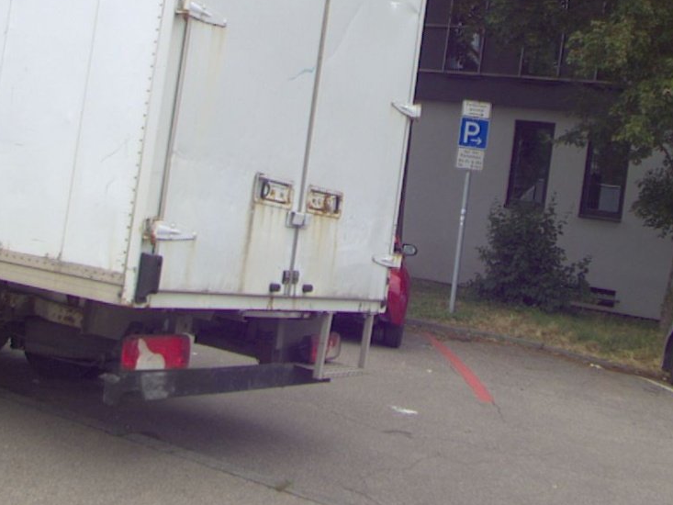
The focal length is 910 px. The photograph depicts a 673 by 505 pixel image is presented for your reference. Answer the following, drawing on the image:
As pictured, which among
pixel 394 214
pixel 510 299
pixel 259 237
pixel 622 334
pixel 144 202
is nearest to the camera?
pixel 144 202

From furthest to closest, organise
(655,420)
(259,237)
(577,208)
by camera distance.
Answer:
1. (577,208)
2. (655,420)
3. (259,237)

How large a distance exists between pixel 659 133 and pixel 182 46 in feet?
35.7

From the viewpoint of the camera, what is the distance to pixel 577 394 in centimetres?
856

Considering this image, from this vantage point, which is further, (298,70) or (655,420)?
(655,420)

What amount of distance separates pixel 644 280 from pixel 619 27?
26.9 ft

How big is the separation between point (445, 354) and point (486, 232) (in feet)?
31.4

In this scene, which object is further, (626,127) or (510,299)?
(510,299)

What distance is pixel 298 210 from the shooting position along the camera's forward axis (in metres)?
4.65

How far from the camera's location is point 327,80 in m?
4.72

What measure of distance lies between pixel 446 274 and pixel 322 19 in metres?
15.0

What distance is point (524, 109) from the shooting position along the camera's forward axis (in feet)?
61.2

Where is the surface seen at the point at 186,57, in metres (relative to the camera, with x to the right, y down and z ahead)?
(-0.64, -0.80, 3.79)

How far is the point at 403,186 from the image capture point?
569 centimetres

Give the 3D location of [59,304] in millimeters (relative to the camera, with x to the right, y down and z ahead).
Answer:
(-1463, 263, 4753)

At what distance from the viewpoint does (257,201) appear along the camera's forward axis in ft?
14.2

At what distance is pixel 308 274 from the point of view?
484cm

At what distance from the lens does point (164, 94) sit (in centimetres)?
372

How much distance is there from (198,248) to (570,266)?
1525 cm

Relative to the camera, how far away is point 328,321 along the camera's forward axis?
5.13 metres

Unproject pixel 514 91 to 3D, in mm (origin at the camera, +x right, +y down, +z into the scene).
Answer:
(3666, -3213, 18658)

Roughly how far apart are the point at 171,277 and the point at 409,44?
7.97 feet

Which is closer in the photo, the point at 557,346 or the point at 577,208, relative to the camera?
the point at 557,346
